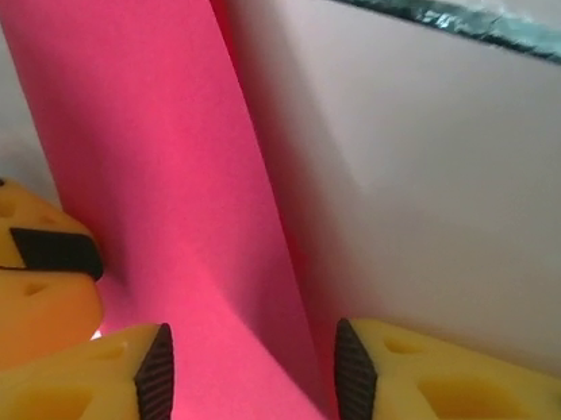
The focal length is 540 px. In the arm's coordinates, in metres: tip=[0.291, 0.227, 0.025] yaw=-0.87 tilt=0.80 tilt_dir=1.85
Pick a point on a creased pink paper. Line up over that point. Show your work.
Creased pink paper: at (110, 2)
Spot straight below the gripper: (292, 328)
Offset right in the picture ≈ -0.049 m
Offset up in the picture ≈ 0.064 m
Picture right, in the arm's axes = (cos(yaw), sin(yaw)) = (cos(-0.87), sin(-0.87)) = (0.645, -0.764)
Picture up, in the arm's axes = (-sin(yaw), cos(yaw)) = (0.764, 0.645)
Move = offset right × picture right + offset up × picture up = -0.049 × (0.645, -0.764) + 0.064 × (0.764, 0.645) = (0.017, 0.079) m
Goal = tip + move = (0.291, 0.227) + (0.017, 0.079) = (0.308, 0.306) m
Distance to move = √(0.017² + 0.079²) = 0.081 m
Lined up before the move (within 0.02 m)? 0.081 ≥ 0.02, so no
